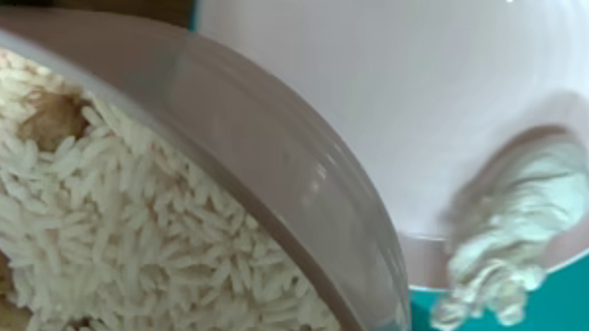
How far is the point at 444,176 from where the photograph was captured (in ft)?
0.849

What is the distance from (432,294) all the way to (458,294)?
0.162 feet

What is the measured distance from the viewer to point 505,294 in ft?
0.763

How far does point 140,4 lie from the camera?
26.9cm

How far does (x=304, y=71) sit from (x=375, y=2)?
0.127ft

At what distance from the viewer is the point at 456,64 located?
243 mm

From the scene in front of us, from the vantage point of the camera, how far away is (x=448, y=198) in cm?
26.1

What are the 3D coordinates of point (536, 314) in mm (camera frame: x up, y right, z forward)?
(-67, 109, 274)

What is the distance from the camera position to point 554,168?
0.220m

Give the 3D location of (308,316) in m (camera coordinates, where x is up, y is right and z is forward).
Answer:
(-0.026, 0.003, 0.112)

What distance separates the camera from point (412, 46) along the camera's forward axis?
0.244 metres

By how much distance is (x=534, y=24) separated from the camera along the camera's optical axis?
233mm

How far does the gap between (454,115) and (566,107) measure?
4.4 cm

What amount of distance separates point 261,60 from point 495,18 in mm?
91

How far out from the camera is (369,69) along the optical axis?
250 mm

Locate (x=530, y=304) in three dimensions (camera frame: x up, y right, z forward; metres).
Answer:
(-0.062, 0.106, 0.273)

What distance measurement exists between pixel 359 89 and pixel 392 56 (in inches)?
0.74
